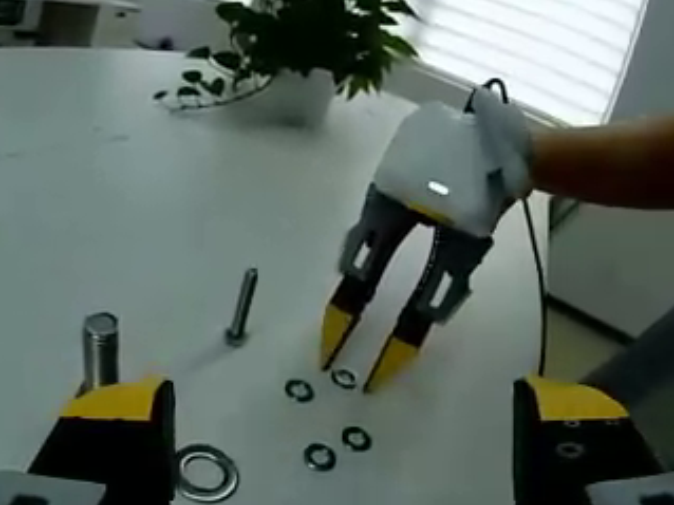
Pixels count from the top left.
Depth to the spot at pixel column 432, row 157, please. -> 22 cm
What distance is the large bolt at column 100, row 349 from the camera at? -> 18 cm
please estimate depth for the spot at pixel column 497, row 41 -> 212 cm
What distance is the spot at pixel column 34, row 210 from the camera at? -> 35 cm
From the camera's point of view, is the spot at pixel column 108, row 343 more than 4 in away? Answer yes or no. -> Yes
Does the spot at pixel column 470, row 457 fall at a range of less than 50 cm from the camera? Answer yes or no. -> Yes
